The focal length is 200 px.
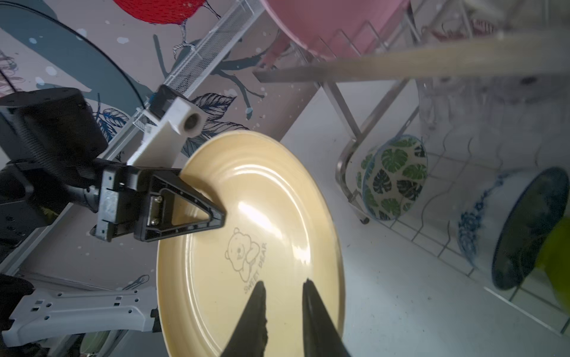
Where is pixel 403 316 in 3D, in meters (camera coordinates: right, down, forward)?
(0.170, 0.187, 0.283)

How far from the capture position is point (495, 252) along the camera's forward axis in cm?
17.0

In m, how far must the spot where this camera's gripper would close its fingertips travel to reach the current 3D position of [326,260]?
0.04

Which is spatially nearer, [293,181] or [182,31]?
[293,181]

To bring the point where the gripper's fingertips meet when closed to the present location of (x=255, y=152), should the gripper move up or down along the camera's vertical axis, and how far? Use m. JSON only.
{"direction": "up", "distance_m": 0.068}

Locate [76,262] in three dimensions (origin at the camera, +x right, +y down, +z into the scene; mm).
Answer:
(-603, 235, 579)

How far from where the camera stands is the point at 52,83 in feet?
1.52

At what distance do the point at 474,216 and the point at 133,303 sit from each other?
1.743 feet

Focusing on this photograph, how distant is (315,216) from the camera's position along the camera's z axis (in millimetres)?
124

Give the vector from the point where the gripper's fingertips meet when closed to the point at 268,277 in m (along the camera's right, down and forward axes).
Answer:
(-0.011, 0.024, 0.063)

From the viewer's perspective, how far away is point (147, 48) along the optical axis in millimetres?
531

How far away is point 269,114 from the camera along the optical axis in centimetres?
76.1

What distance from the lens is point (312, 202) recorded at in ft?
0.41

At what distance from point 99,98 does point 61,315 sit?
0.45 m

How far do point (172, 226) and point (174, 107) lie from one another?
0.370 ft

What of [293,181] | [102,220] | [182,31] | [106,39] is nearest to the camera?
[293,181]

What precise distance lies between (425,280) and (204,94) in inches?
26.99

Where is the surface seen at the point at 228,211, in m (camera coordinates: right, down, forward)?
(-0.054, 0.033, 0.194)

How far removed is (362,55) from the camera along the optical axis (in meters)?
0.09

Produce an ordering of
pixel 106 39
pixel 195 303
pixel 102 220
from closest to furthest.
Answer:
pixel 102 220 → pixel 195 303 → pixel 106 39

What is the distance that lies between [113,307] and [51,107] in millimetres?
345

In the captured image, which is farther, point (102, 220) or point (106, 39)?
point (106, 39)

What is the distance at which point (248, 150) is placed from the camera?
168mm

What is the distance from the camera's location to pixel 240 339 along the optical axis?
0.203 ft

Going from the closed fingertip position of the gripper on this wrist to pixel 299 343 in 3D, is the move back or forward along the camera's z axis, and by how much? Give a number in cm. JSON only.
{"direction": "forward", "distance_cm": 3.6}

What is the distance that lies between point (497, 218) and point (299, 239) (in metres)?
0.17

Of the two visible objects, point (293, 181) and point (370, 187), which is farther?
point (370, 187)
